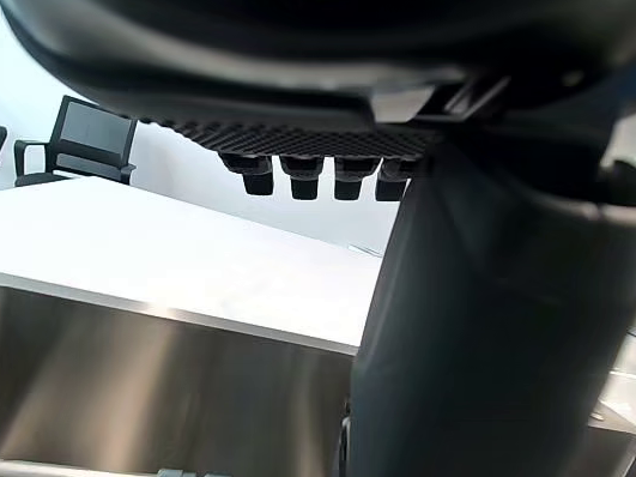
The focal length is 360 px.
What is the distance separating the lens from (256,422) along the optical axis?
34.2cm

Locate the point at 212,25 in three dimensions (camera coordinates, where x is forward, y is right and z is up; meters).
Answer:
(0.044, -0.013, 0.026)

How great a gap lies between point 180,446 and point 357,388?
32.8 centimetres

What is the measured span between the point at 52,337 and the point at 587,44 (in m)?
0.37

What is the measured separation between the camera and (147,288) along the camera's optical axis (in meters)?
0.39

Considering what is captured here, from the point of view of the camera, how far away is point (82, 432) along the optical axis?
0.981 ft

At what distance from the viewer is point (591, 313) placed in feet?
0.15

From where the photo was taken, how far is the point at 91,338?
0.997ft

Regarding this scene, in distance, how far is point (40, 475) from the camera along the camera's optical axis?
17.1 cm

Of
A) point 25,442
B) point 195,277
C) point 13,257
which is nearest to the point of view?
point 25,442

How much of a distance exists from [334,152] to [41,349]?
13.09 inches

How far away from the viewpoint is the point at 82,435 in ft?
0.98

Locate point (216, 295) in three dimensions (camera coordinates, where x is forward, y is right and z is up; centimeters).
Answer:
(42.7, -12.3, -6.8)

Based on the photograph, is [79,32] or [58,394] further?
[58,394]

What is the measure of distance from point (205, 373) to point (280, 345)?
0.239 ft

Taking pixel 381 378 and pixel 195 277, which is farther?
pixel 195 277

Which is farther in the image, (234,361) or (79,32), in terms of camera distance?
(234,361)

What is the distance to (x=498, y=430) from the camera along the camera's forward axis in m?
0.05

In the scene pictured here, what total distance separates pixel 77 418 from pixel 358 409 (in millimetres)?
333

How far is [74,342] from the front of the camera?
0.30 m

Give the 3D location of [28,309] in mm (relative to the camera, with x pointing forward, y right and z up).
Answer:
(288, -236, -58)

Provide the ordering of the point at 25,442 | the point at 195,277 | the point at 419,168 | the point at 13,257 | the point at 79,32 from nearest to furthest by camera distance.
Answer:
the point at 79,32 < the point at 419,168 < the point at 25,442 < the point at 13,257 < the point at 195,277

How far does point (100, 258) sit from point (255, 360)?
0.23 meters
